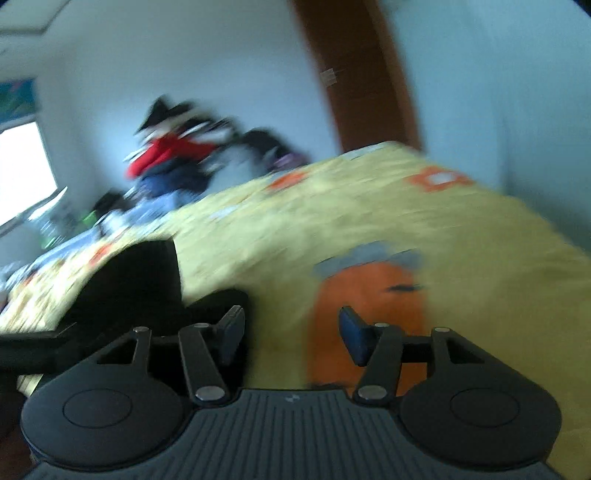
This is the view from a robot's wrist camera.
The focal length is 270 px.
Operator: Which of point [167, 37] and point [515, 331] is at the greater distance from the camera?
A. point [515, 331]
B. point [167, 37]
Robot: B.
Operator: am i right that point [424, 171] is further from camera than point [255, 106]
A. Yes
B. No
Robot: B.
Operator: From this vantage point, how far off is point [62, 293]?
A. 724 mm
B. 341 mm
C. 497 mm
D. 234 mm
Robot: C.
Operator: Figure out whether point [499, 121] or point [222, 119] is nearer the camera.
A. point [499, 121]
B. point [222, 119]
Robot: A.
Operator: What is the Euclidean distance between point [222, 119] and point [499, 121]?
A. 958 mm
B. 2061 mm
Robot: B.
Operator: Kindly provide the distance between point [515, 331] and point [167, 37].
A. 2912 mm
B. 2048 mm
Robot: A.
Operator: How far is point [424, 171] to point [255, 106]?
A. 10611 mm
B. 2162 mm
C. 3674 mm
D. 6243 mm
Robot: B.
